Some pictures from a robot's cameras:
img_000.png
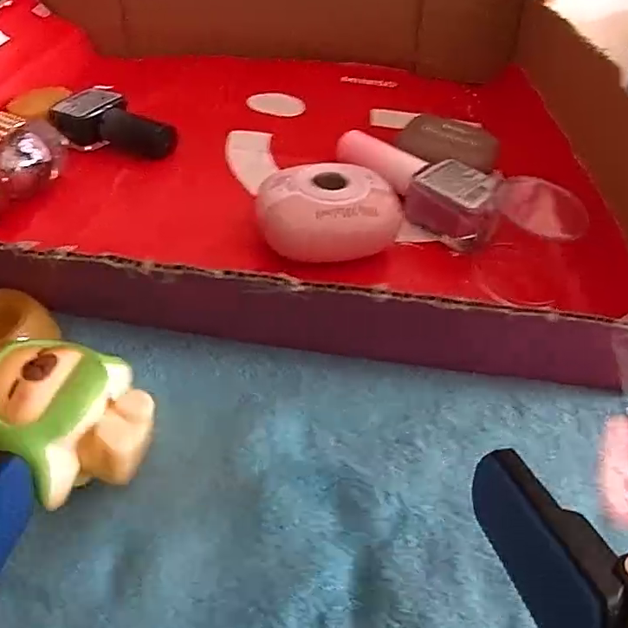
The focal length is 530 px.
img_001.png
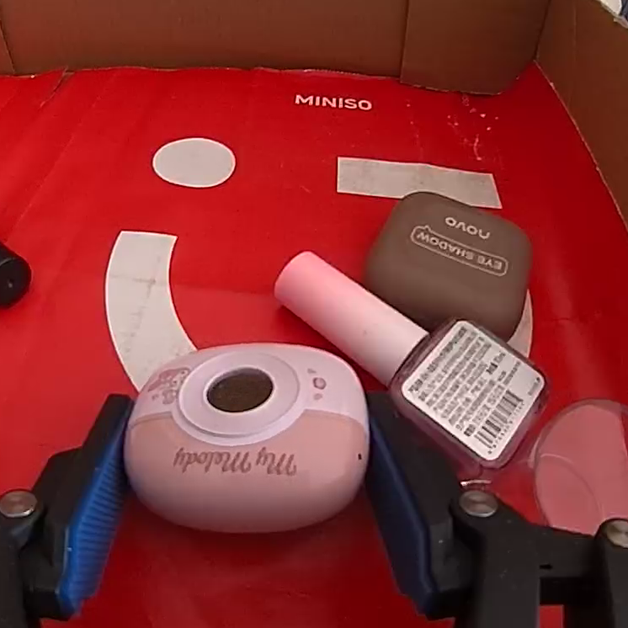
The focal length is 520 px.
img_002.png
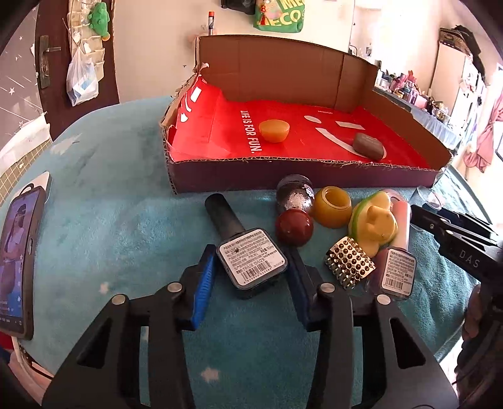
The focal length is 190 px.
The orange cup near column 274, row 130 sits 214mm from the camera.
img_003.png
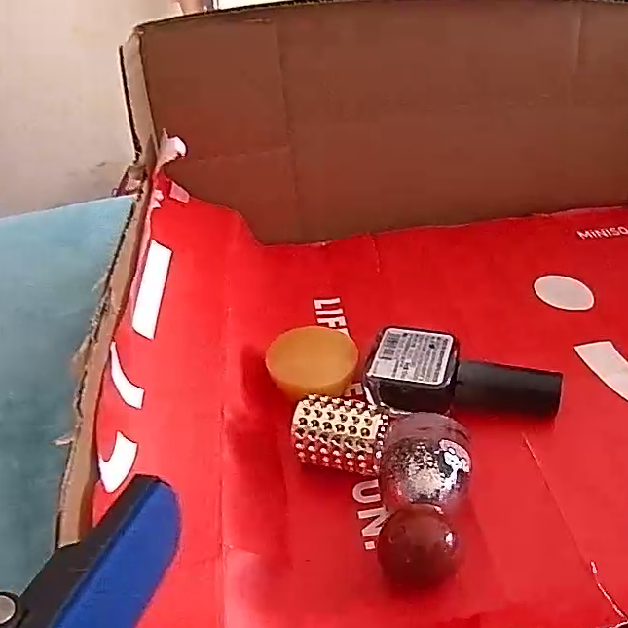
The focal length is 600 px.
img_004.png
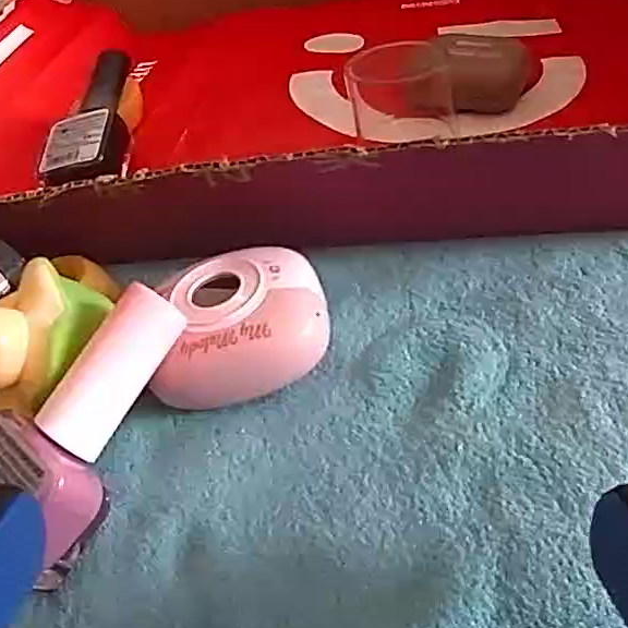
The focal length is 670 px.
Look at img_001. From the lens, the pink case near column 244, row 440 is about 91mm away.
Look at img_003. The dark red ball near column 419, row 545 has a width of 25mm.
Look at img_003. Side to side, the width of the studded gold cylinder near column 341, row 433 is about 32mm.
